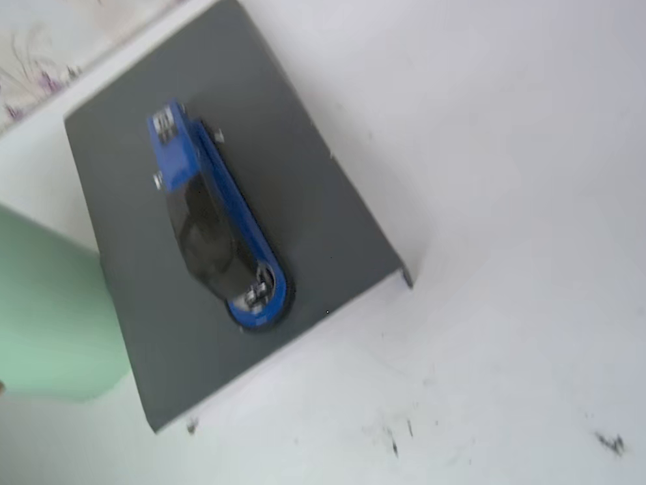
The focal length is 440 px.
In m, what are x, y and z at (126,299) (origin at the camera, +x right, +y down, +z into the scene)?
(-0.130, 0.036, 0.281)

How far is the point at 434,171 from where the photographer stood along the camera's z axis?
30.1 cm

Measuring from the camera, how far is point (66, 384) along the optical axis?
286mm

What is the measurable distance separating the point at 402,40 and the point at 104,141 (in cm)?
24.2

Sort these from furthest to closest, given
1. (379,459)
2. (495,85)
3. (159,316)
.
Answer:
(495,85)
(159,316)
(379,459)

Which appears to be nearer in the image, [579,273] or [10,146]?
[579,273]

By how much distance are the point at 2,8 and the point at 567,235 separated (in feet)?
1.732

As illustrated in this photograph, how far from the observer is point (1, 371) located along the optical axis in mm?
244

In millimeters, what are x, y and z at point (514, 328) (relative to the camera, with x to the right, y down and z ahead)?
(108, 47, 253)

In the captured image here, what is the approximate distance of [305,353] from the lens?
0.278m

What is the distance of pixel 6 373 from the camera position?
0.816ft

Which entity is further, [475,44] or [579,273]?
[475,44]

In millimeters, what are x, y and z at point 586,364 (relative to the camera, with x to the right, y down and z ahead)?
(140, 61, 237)

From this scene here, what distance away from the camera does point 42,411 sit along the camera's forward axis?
0.318m

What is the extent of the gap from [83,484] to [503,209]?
33.0 centimetres

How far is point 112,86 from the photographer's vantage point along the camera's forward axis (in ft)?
1.189

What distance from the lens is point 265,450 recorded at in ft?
0.861

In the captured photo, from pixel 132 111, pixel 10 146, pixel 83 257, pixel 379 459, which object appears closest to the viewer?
pixel 379 459

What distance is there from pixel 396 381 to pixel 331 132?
0.177 m

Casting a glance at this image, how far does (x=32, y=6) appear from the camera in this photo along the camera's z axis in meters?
0.437

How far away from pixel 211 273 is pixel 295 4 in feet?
0.926

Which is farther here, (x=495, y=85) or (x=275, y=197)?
(x=495, y=85)
